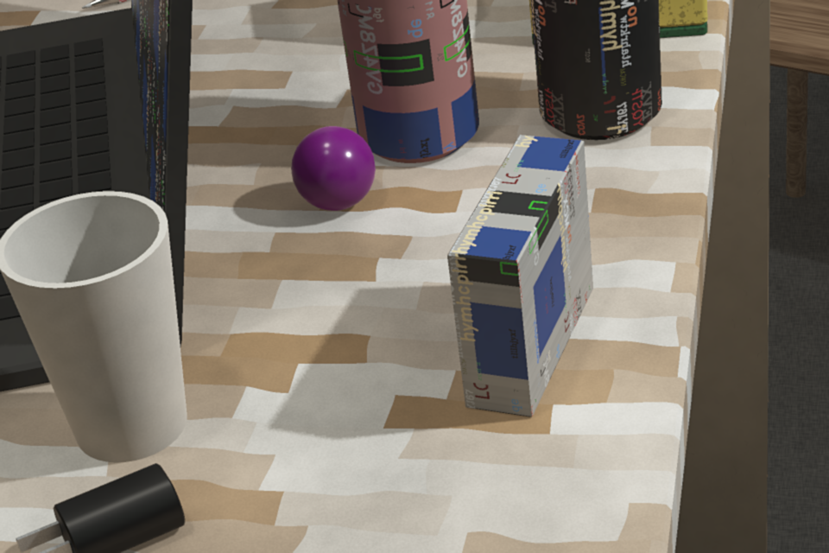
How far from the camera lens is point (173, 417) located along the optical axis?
2.271 ft

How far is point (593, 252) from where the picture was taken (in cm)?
77.5

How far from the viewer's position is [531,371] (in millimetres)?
676

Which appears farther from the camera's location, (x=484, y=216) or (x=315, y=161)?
(x=315, y=161)

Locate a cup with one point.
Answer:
(103, 319)

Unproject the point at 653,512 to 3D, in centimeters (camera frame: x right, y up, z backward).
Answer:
(8.7, -8.6, -63.4)

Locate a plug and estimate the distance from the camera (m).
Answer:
[112,516], 0.636 m

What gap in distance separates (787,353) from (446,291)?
1507mm

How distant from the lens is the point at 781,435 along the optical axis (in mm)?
2071

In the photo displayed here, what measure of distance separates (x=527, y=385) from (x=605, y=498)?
0.192ft

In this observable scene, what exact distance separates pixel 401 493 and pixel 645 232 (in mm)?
195

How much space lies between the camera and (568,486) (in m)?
0.650

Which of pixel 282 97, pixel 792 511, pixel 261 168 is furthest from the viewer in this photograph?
pixel 792 511

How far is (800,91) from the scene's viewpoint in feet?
7.831

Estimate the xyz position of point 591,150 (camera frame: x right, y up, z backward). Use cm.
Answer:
(8.7, 6.1, -84.7)

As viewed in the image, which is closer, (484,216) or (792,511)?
(484,216)

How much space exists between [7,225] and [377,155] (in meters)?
0.182

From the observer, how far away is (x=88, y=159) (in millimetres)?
869

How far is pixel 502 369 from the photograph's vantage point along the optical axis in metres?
0.676
